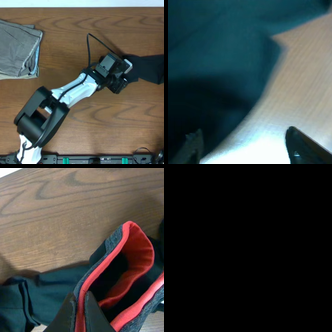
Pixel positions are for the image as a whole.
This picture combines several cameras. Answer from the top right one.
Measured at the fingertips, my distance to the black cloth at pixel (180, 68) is 0.080 m.
